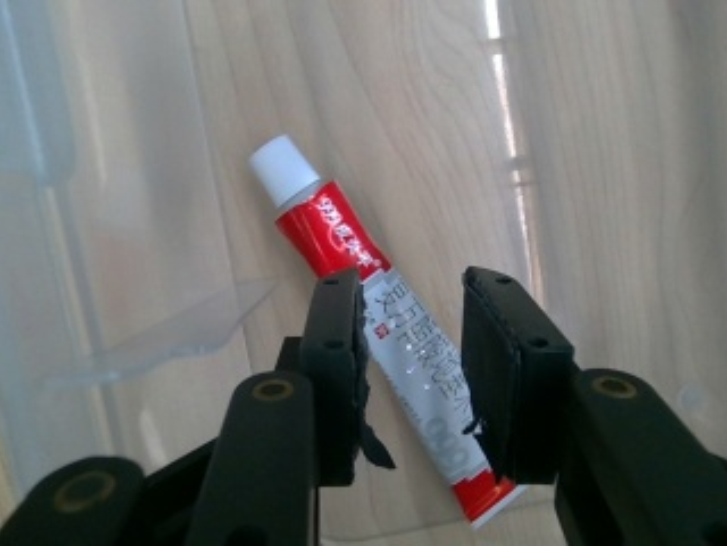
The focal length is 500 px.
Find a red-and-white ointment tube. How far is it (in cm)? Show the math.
Pixel: (414, 351)
Endpoints: (273, 142), (507, 505)
Span in the image = √((507 − 273)² + (505 − 142)²) = 432 px
Real span ≈ 13.3 cm
Distance from the camera = focal length × real span ÷ span in the image = 500 × 13.3 ÷ 432 = 15.4 cm
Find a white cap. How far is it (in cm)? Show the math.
Pixel: (280, 164)
Endpoints: (266, 146), (299, 193)
Span in the image = √((299 − 266)² + (193 − 146)²) = 57 px
Real span ≈ 1.6 cm
Distance from the camera = focal length × real span ÷ span in the image = 500 × 1.6 ÷ 57 = 14.0 cm
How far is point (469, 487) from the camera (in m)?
0.15
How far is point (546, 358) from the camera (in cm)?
7.1
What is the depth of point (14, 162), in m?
0.15
